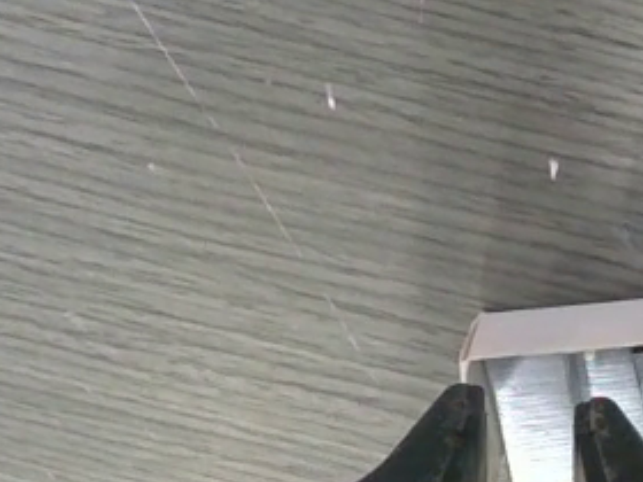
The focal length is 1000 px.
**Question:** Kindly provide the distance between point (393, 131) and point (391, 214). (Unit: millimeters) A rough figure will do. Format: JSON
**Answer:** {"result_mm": 14}

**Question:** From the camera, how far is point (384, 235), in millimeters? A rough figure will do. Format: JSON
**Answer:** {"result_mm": 160}

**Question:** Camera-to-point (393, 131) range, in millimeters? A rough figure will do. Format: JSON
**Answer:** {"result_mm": 152}

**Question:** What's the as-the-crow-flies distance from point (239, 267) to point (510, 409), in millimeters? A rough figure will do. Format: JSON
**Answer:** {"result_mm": 51}

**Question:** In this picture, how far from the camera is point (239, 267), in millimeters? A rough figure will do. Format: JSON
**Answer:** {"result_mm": 172}

